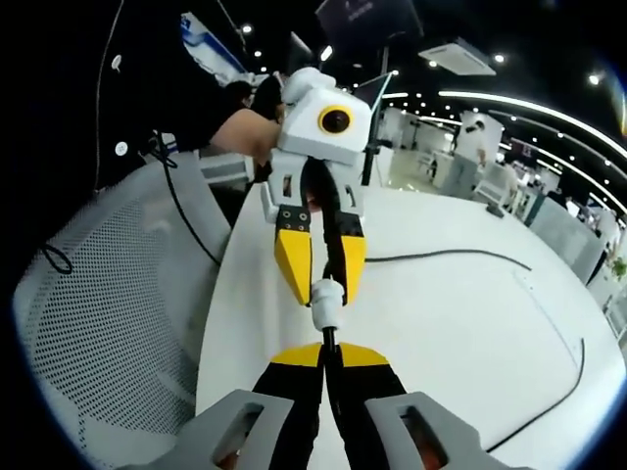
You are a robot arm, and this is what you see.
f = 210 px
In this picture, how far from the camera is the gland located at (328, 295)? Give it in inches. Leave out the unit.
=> 5.1
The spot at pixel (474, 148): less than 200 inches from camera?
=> yes
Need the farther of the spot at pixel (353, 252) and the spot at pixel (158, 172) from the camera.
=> spot at pixel (158, 172)
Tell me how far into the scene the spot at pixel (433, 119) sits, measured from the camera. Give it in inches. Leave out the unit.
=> 173.2
